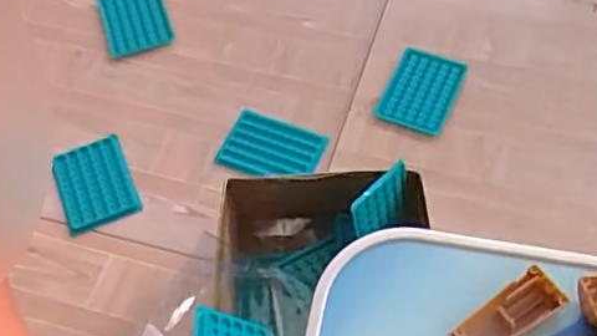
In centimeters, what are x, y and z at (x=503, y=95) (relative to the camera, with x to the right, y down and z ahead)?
(29.1, -10.3, 102.0)

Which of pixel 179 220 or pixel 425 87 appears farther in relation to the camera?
pixel 425 87

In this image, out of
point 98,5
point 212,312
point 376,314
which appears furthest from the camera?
point 98,5

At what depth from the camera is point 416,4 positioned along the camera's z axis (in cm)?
114.1

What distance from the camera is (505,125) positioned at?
99.8cm

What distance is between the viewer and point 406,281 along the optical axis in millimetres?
308

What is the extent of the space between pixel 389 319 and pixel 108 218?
27.78 inches

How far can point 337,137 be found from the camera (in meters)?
1.01

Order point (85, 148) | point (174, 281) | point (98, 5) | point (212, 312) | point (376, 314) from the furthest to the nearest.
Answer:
1. point (98, 5)
2. point (85, 148)
3. point (174, 281)
4. point (212, 312)
5. point (376, 314)

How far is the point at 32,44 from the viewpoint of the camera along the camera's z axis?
114.9cm

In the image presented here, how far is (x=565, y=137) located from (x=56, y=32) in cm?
78.0

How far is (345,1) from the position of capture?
1157 millimetres

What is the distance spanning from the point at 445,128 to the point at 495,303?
0.73m

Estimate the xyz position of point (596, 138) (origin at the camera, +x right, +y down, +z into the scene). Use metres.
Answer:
(0.416, -0.041, 0.993)

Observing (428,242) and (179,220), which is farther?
(179,220)

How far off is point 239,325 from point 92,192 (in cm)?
33.7

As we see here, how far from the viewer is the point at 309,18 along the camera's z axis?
1109mm

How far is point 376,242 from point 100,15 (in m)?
0.93

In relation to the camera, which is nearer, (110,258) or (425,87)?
(110,258)

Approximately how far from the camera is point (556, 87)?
40.69 inches

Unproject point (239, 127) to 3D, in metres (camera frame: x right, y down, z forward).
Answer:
(-0.081, -0.055, 1.009)

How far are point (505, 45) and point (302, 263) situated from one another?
1.524 ft

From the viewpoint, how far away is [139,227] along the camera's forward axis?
94.2 centimetres
